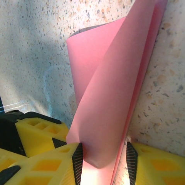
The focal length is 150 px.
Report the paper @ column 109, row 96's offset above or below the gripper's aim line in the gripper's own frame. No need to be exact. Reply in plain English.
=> Nudge it 35 mm up.
